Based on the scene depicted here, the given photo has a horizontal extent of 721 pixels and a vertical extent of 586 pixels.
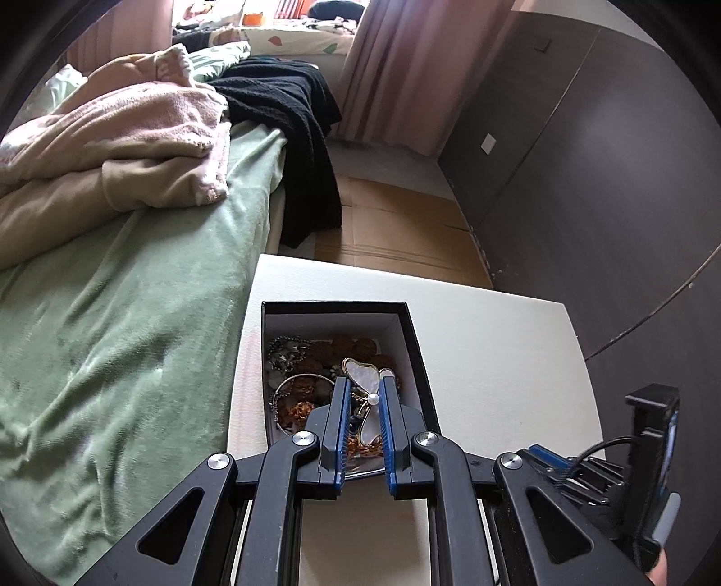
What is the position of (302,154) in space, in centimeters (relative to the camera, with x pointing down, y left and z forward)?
(-35.1, 13.3, 53.0)

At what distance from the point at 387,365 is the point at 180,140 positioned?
34.8 cm

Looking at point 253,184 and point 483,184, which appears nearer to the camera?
point 253,184

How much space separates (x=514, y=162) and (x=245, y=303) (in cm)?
110.8

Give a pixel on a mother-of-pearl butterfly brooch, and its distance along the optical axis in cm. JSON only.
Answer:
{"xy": [366, 391], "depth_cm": 13.5}

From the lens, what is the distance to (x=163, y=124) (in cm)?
22.7

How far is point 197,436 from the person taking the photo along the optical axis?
0.164m

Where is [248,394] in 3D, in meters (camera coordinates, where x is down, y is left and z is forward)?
(0.061, 0.086, 0.190)

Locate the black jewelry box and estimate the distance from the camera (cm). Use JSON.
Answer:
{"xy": [392, 340], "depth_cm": 20.8}

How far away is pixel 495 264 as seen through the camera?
1.002m

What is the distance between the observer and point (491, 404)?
24.1cm

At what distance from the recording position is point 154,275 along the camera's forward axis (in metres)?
0.215

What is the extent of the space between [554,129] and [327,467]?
3.646ft

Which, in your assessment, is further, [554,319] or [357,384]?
[554,319]

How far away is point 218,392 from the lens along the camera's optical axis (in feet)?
0.628

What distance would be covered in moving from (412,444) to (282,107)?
2.000 ft

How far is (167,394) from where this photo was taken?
0.170 metres

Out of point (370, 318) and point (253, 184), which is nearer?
point (370, 318)

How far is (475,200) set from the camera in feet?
3.736
